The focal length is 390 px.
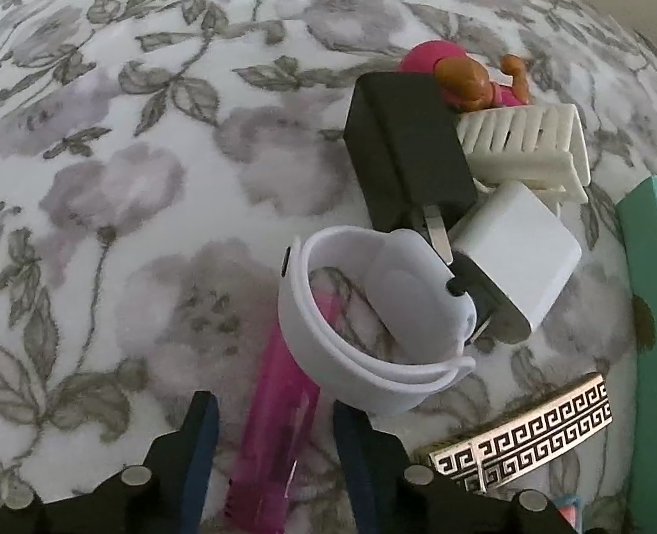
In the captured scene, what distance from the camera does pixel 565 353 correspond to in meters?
0.132

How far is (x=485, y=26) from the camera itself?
199 millimetres

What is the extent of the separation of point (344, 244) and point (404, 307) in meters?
0.026

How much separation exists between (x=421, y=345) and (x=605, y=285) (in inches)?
3.98

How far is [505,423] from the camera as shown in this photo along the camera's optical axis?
117 millimetres

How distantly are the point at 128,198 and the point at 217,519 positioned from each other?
0.126 metres

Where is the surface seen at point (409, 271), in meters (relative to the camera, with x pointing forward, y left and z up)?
(0.112, -0.024, -0.001)

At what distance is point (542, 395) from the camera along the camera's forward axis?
12.6 centimetres

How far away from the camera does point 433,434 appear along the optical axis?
0.120 metres

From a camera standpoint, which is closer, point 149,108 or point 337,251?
point 337,251

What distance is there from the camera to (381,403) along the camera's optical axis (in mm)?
96

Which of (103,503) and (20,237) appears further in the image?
(20,237)

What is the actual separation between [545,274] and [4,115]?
27.6cm

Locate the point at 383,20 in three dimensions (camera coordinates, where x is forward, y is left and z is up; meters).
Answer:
(0.178, -0.034, 0.130)

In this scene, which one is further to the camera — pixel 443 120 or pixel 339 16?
pixel 339 16

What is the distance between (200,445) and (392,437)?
1.89 inches

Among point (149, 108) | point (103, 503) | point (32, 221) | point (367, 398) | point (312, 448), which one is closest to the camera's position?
point (103, 503)

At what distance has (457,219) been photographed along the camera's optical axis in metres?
0.123

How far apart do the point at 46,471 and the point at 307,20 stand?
23.8 cm

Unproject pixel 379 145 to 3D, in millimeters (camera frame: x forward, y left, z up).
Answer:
(124, -17, 39)

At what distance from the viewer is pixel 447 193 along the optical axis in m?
0.115

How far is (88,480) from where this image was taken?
0.103 meters

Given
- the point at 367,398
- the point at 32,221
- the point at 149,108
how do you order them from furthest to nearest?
the point at 149,108, the point at 32,221, the point at 367,398
